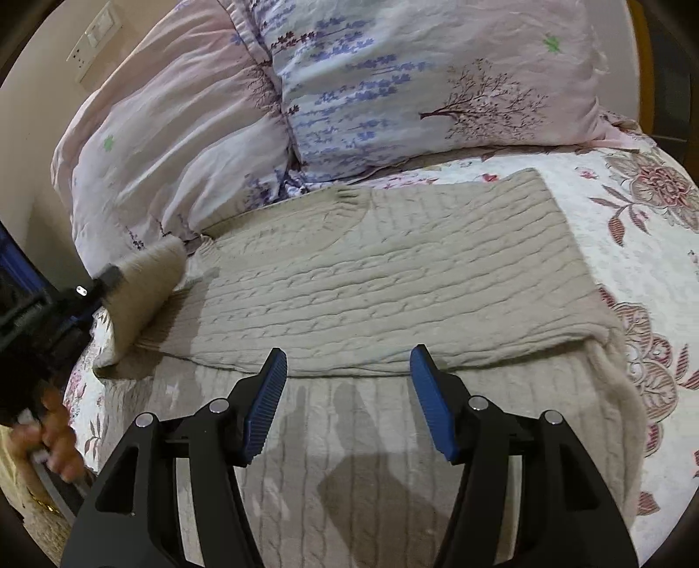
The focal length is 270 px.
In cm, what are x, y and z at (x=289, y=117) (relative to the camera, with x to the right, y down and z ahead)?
(-6.6, -18.6, 25.4)

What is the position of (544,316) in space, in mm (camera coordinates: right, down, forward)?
(101, 17, 112)

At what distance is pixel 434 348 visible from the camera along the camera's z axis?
139 mm

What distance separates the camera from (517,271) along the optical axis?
0.465ft

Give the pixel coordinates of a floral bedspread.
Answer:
(647, 226)

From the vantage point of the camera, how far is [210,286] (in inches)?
10.08

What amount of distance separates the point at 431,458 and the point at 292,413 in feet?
0.28

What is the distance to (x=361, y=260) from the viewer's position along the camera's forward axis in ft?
0.66

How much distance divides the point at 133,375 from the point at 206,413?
10.10 inches

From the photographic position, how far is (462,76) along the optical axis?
0.579 ft

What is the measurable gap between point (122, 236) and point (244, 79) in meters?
0.27

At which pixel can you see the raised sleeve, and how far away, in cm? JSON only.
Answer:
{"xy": [144, 289], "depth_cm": 19.1}

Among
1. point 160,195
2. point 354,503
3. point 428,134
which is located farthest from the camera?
point 160,195

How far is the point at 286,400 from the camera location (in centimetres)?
15.1

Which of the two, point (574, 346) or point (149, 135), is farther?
point (149, 135)

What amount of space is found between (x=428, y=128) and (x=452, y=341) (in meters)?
0.21

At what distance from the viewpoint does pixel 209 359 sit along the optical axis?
19.3 centimetres

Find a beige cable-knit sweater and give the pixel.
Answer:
(393, 279)

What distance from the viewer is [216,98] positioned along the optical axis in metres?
0.22

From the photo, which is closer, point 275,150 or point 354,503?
point 354,503
